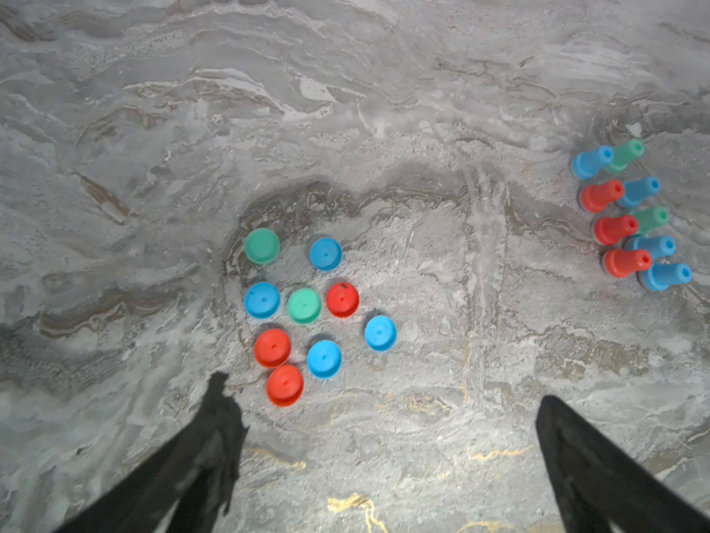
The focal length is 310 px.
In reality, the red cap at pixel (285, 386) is 0.03 m wide.
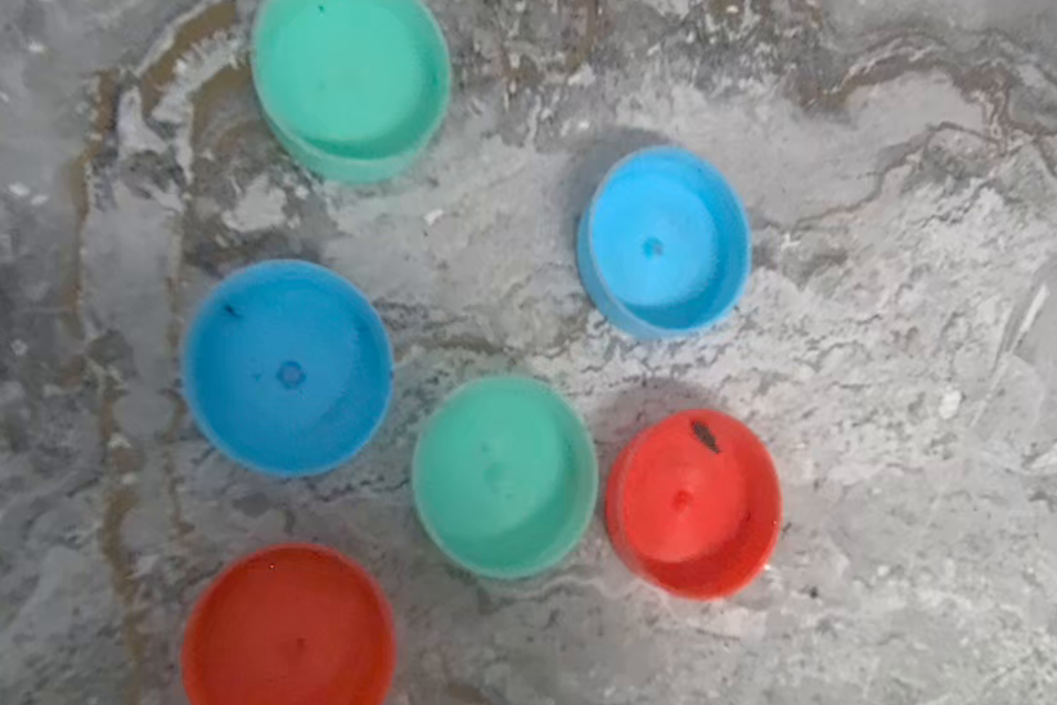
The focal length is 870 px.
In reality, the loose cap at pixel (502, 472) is 0.03 m wide.
